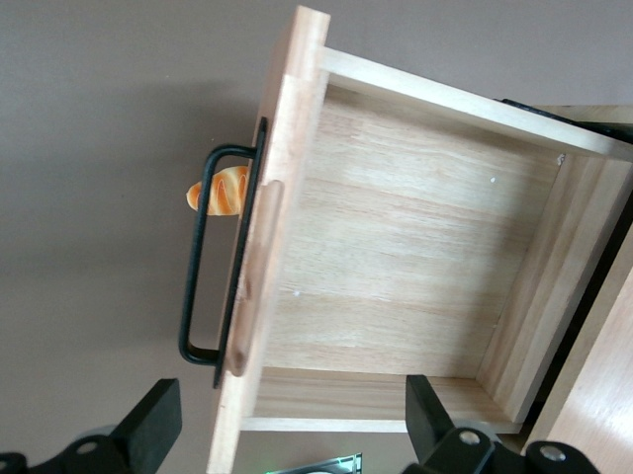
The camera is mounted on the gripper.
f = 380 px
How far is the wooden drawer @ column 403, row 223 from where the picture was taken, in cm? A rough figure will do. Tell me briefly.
Depth: 35 centimeters.
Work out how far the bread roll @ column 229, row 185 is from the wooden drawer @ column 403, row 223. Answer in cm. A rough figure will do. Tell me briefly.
Best guess: 23 centimeters.
